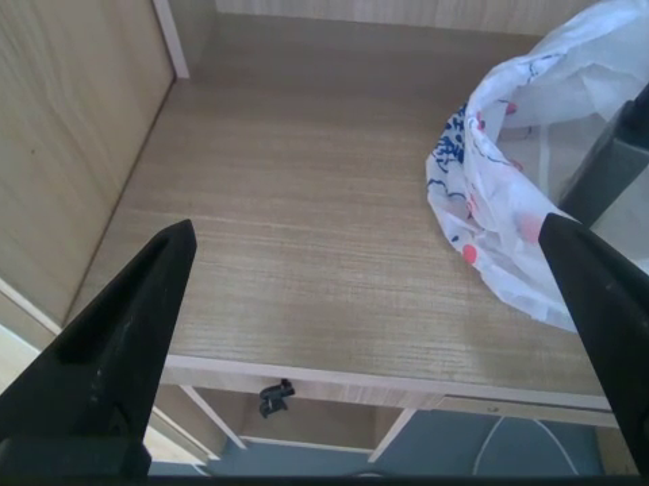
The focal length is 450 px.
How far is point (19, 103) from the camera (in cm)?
26.3
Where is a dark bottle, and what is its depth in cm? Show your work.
Pixel: (626, 146)
Endpoints: (604, 132), (648, 163)
Span in the image = √((648 - 604)² + (163 - 132)²) = 54 px
Real span ≈ 3.8 cm
Distance = focal length · real span / span in the image = 450 · 3.8 / 54 = 31.7 cm
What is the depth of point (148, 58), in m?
0.414
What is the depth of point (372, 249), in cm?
37.4
